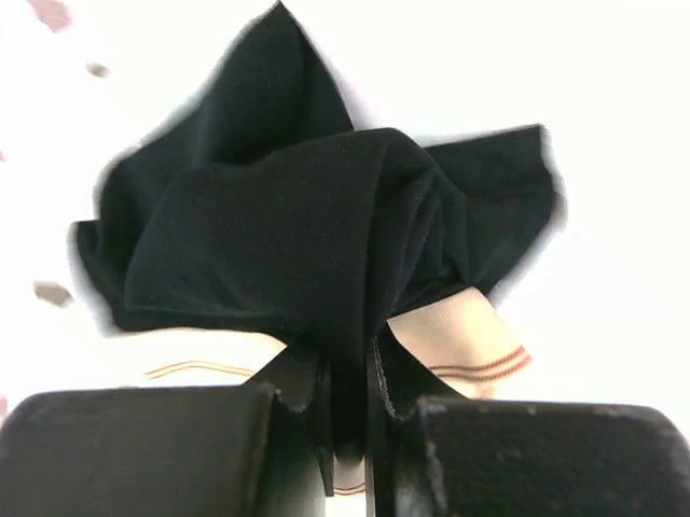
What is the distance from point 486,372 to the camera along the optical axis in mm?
169

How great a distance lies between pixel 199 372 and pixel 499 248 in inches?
5.11

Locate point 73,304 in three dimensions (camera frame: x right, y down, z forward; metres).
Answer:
(-0.134, 0.019, 0.202)

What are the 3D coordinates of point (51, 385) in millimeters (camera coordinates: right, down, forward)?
(-159, 63, 220)

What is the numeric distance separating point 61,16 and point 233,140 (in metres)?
0.087

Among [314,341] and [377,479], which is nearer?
[377,479]

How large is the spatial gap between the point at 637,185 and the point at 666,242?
31 mm

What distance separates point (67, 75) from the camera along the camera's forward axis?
0.164 meters

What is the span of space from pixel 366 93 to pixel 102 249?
121 mm

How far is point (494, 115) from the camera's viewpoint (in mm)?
164

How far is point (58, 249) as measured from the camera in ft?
0.627

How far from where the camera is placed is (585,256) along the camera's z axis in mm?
184

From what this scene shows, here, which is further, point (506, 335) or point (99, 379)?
point (99, 379)

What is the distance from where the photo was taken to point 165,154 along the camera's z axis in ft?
0.506

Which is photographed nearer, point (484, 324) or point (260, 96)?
point (260, 96)

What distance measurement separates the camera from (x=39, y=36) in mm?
159

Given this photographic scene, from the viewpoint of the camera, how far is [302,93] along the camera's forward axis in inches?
5.51
